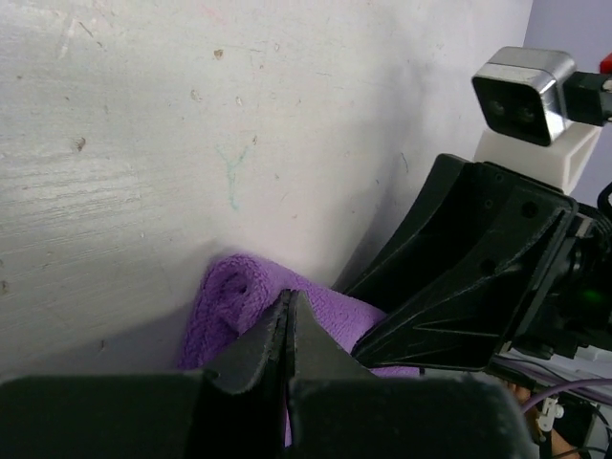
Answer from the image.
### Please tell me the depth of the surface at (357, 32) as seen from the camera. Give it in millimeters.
about 174mm

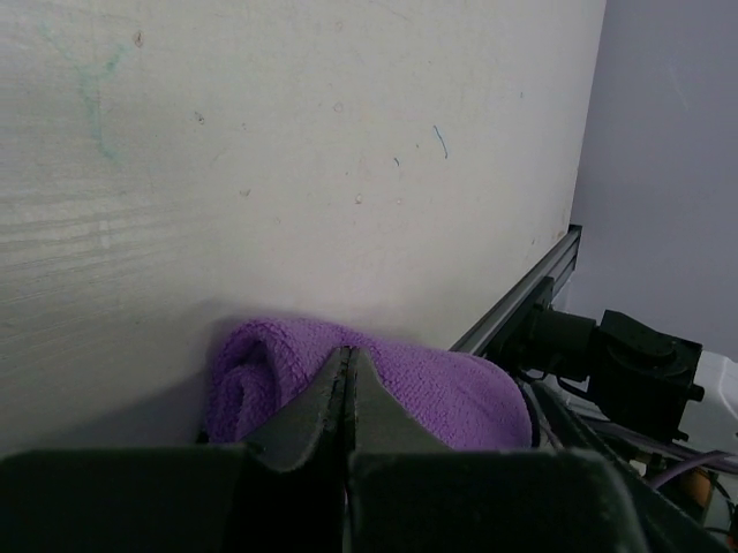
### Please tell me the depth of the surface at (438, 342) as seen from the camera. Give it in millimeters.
about 280mm

